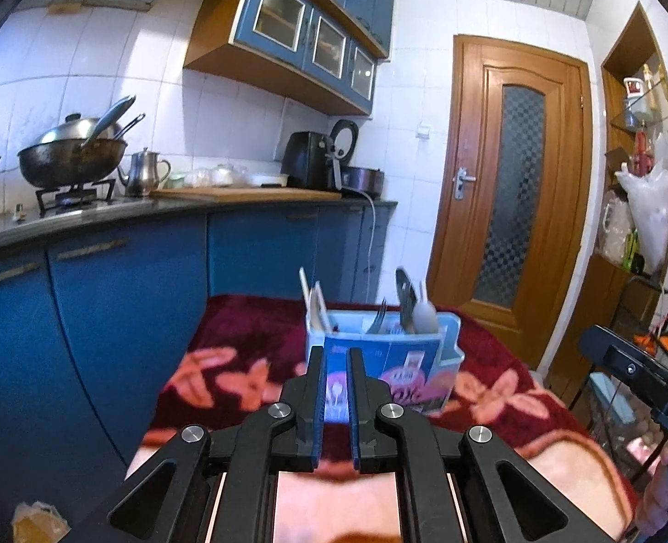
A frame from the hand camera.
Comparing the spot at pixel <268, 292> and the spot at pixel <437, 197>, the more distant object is the spot at pixel <437, 197>.
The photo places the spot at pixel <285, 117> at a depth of 1.37m.
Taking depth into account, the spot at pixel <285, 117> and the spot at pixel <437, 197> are 0.96m apart.
